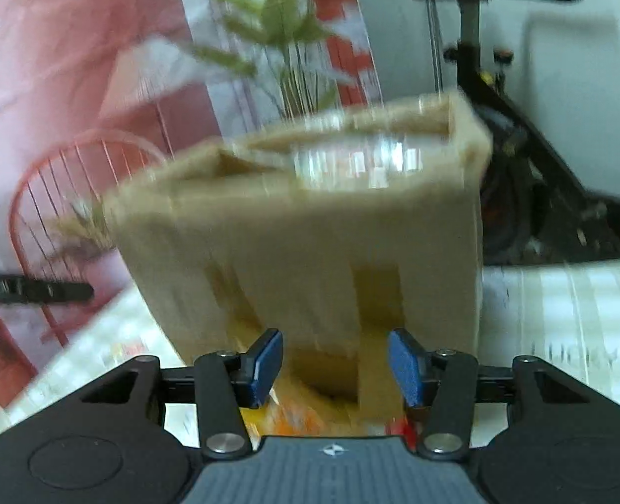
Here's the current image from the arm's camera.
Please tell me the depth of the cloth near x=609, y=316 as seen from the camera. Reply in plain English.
The image puts the cloth near x=609, y=316 at a depth of 29.2 centimetres.
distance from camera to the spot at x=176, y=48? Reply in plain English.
The camera sees the spot at x=176, y=48 at a depth of 61.7 centimetres.
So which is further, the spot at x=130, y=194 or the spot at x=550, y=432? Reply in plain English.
Checking the spot at x=130, y=194 against the spot at x=550, y=432, the farther from the camera turns out to be the spot at x=130, y=194.
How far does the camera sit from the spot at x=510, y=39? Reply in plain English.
From the lens, the spot at x=510, y=39 is about 91.6 centimetres away.
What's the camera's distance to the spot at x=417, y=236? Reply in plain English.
Relative to the camera, the spot at x=417, y=236 sits at a depth of 18.5 centimetres.
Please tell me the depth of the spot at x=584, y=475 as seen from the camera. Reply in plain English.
From where the picture was taken, the spot at x=584, y=475 is about 3.8 centimetres away.
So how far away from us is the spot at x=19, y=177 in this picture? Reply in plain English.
The distance from the camera to the spot at x=19, y=177 comes out to 56.3 centimetres.
